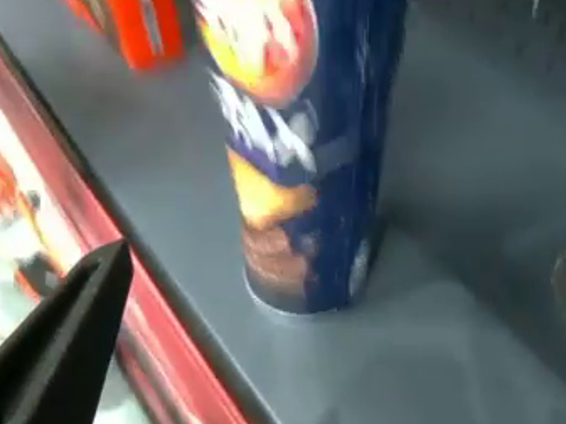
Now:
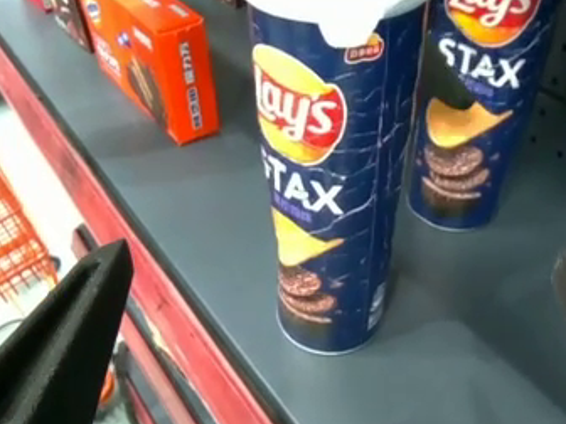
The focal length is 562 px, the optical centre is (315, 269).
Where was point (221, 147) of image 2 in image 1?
[185, 78]
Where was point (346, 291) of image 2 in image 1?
[320, 249]
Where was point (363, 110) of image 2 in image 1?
[336, 24]
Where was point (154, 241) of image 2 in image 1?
[107, 187]
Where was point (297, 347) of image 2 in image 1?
[267, 310]
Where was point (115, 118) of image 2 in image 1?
[65, 41]
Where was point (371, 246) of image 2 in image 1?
[352, 199]
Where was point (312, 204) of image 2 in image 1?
[277, 146]
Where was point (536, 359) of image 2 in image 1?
[544, 327]
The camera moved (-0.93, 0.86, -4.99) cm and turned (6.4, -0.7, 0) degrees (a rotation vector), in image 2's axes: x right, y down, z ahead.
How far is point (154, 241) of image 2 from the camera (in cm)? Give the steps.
Match in image 1: (107, 187)
Lens distortion: small
Without the rotation = (107, 187) rotated by (-6.4, 0.7, 0) degrees = (117, 251)
Disparity in x = 117 - 154 = -37 px
Pixels from centre = 117 - 315 = -198 px
Depth = (focal length · move right - pixels from centre · move ahead) / disparity = (562 · (-0.93) - (-198) · (-4.99)) / (-37) = (-522.66 - 988.02) / (-37) = -1510.68 / (-37) = 40.8 cm
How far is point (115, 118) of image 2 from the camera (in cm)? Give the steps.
Match in image 1: (65, 41)
Lens distortion: small
Without the rotation = (65, 41) rotated by (-6.4, 0.7, 0) degrees = (82, 112)
Disparity in x = 82 - 115 = -33 px
Pixels from centre = 82 - 315 = -233 px
Depth = (focal length · move right - pixels from centre · move ahead) / disparity = (562 · (-0.93) - (-233) · (-4.99)) / (-33) = (-522.66 - 1162.67) / (-33) = -1685.33 / (-33) = 51.1 cm
